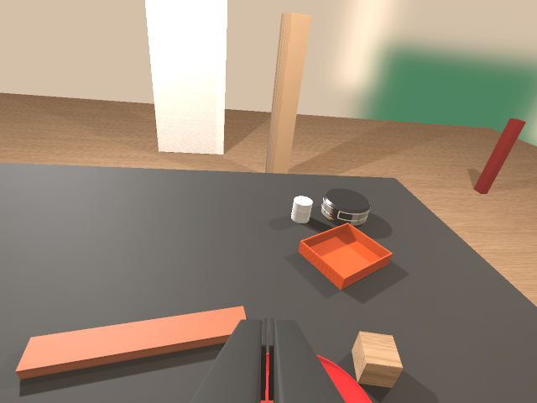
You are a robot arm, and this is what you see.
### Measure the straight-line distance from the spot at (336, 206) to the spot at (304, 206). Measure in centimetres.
about 5.6 centimetres

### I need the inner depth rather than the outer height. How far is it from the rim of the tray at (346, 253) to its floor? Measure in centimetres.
about 1.8 centimetres

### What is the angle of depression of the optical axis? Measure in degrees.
about 30 deg

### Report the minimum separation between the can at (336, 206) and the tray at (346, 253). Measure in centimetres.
about 1.6 centimetres

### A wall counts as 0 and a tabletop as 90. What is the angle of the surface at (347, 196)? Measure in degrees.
about 90 deg

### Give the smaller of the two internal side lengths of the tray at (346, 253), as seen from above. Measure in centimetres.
about 8.3 centimetres

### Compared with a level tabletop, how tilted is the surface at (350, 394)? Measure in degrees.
about 23 deg

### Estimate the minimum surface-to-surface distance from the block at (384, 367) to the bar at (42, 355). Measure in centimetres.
about 11.0 centimetres

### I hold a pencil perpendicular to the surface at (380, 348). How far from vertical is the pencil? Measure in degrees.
about 0 deg

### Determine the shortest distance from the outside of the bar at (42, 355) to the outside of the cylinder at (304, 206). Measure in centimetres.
about 21.1 centimetres

